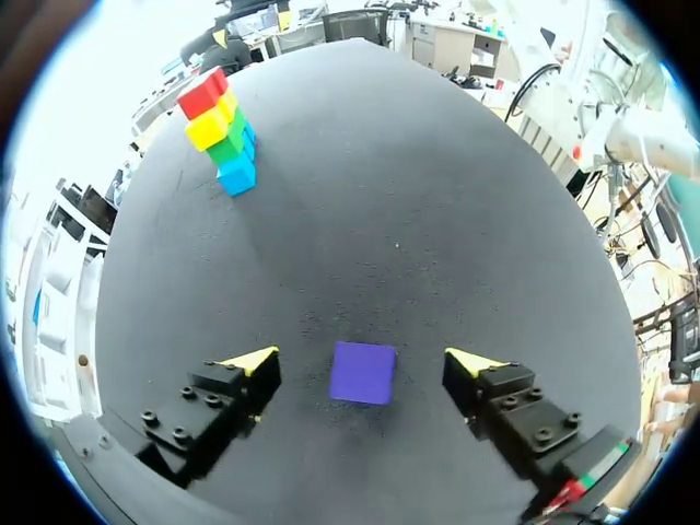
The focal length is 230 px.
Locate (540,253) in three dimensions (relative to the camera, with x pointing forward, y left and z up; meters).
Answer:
(0.150, -0.152, 0.012)

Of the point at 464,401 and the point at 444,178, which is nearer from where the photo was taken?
the point at 464,401

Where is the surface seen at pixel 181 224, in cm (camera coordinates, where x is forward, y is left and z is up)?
(20.1, 20.5, 4.8)

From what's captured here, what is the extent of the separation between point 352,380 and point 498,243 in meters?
0.145

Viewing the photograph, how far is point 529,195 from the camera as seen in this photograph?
175mm

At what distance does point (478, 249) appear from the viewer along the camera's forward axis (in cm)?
15.7

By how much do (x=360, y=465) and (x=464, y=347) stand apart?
0.103 m

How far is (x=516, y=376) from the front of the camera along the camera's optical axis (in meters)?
0.061

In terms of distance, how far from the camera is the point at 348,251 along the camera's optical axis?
166mm

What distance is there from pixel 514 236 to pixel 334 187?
0.161 m

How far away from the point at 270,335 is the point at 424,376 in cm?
10.6

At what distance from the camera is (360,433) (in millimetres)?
116

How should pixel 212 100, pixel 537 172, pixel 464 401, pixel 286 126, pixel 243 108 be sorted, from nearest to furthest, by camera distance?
pixel 464 401 < pixel 212 100 < pixel 537 172 < pixel 286 126 < pixel 243 108

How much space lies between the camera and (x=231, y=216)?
0.194m

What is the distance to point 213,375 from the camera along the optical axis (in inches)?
2.44

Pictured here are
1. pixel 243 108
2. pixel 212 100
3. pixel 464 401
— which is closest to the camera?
pixel 464 401

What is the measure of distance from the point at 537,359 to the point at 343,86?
0.423m

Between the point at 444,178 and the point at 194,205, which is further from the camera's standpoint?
the point at 194,205

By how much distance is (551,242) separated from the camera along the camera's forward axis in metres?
0.153

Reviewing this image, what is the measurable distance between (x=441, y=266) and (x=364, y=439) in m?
0.127

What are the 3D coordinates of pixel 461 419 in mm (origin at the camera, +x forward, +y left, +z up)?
(112, -64, -96)

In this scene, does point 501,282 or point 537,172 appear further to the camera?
point 537,172

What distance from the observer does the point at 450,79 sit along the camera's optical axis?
1317 mm
